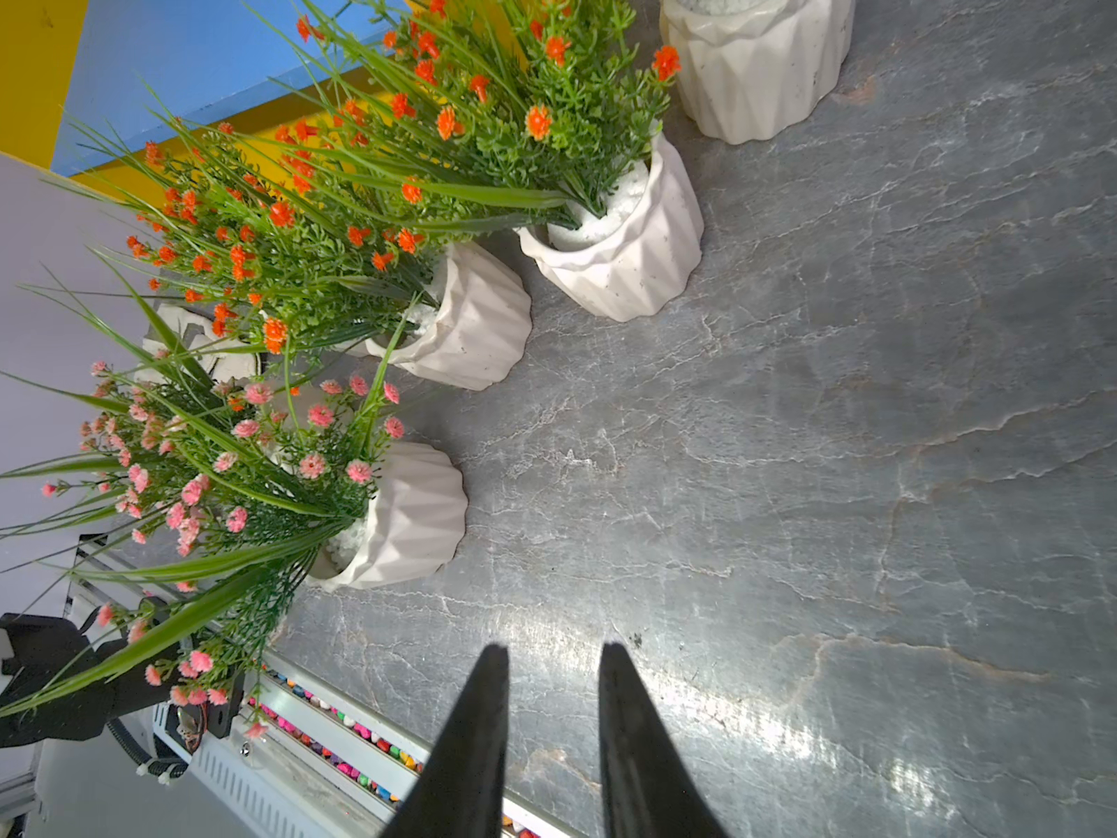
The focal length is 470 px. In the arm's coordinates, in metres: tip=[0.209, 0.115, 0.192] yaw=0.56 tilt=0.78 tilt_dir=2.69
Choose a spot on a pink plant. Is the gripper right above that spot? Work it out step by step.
Pink plant: pixel (314, 464)
Going straight down, the gripper lands at: (707, 567)
Error right in the picture ≈ -0.139 m
Error up in the picture ≈ 0.045 m
Picture right, in the arm's axes = (cos(yaw), sin(yaw)) = (cos(0.56), sin(0.56)) = (0.847, 0.531)
Picture up, in the arm's axes = (-sin(yaw), cos(yaw)) = (-0.531, 0.847)
Move = error right · picture right + error up · picture up = -0.139 · (0.847, 0.531) + 0.045 · (-0.531, 0.847) = (-0.142, -0.036) m
New position = tip + move = (0.209, 0.115) + (-0.142, -0.036) = (0.067, 0.079) m
Distance to move = √((-0.142)² + (-0.036)²) = 0.146 m
Lined up (within 0.02 m)? 0.146 ≥ 0.02, so no
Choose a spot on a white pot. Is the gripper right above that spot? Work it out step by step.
White pot: pixel (468, 350)
Going straight down, the gripper lands at: (707, 567)
Error right in the picture ≈ -0.126 m
Error up in the picture ≈ 0.114 m
Picture right, in the arm's axes = (cos(yaw), sin(yaw)) = (cos(0.56), sin(0.56)) = (0.847, 0.531)
Picture up, in the arm's axes = (-sin(yaw), cos(yaw)) = (-0.531, 0.847)
Move = error right · picture right + error up · picture up = -0.126 · (0.847, 0.531) + 0.114 · (-0.531, 0.847) = (-0.167, 0.030) m
New position = tip + move = (0.209, 0.115) + (-0.167, 0.030) = (0.042, 0.145) m
Distance to move = √((-0.167)² + 0.030²) = 0.170 m
Lined up (within 0.02 m)? 0.170 ≥ 0.02, so no
